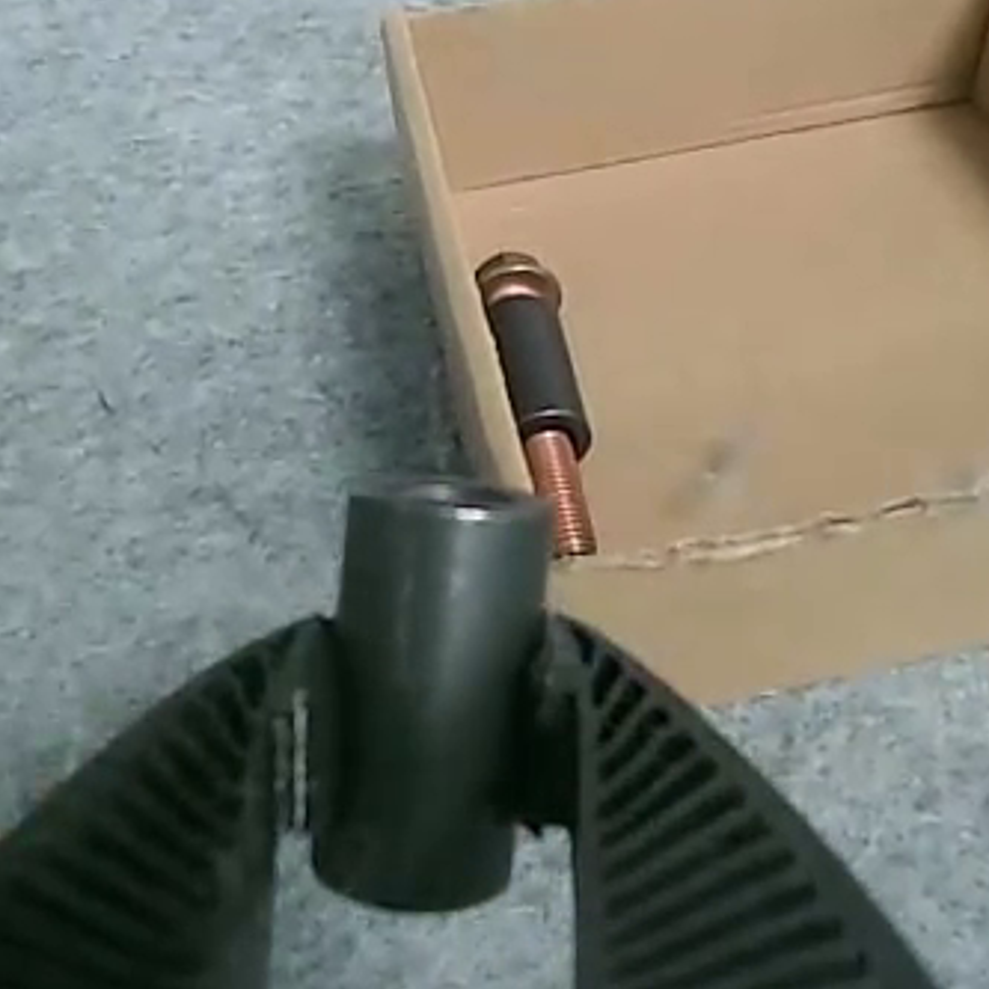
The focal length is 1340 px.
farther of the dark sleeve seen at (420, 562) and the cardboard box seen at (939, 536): The cardboard box
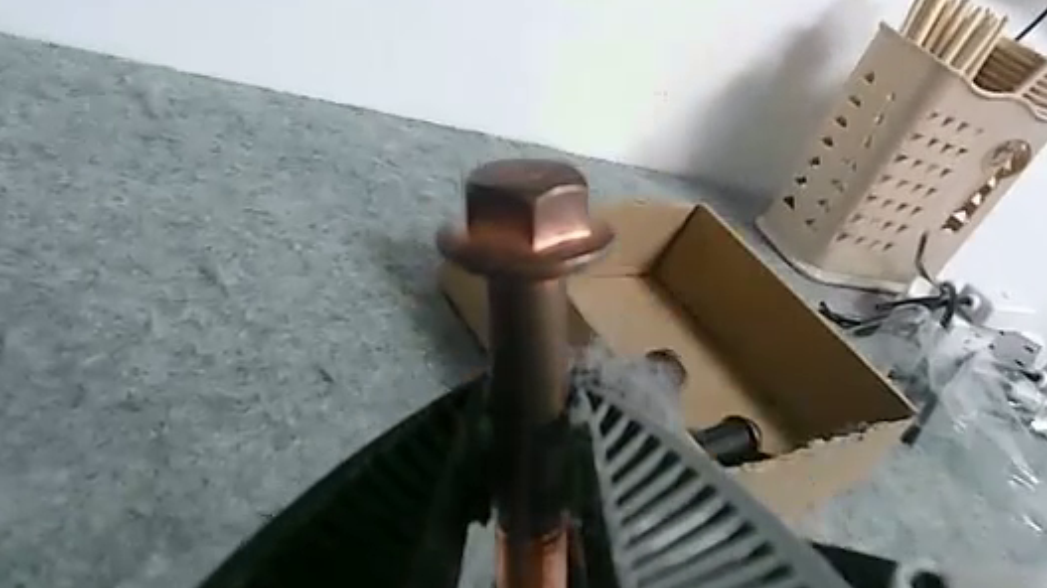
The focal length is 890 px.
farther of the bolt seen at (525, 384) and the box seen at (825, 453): The box
